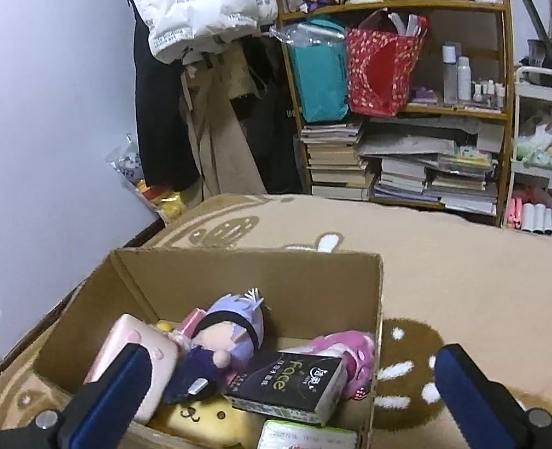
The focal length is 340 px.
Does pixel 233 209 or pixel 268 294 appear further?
pixel 233 209

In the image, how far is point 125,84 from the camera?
3.683 ft

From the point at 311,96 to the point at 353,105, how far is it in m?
0.14

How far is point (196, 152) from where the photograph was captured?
3.701ft

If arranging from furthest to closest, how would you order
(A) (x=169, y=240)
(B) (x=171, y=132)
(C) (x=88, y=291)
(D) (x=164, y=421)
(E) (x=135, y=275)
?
(B) (x=171, y=132) → (A) (x=169, y=240) → (E) (x=135, y=275) → (C) (x=88, y=291) → (D) (x=164, y=421)

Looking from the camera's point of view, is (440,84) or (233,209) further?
(440,84)

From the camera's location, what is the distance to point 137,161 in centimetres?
111.8

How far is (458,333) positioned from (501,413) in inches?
9.79

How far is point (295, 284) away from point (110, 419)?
196 mm

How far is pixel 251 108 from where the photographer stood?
1143 millimetres

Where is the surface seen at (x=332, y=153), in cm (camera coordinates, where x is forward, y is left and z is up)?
(109.1, -18.6, 23.6)

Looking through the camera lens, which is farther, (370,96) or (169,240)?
(370,96)

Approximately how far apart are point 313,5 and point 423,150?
1.874 feet

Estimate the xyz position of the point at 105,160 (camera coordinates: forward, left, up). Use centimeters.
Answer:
(113.2, 63.8, 24.6)

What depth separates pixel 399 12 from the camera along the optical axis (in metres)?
0.77

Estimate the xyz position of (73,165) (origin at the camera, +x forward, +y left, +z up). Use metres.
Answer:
(1.033, 0.723, 0.222)

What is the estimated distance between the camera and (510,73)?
0.68 meters

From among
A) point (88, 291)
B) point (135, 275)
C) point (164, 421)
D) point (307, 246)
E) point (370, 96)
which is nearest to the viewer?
point (164, 421)

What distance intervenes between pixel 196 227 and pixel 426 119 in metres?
0.79

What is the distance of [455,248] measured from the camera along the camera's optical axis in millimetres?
374

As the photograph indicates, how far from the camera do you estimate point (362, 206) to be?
0.50m

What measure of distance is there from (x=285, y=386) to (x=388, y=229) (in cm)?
30.9

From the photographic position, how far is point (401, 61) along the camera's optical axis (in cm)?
78.8
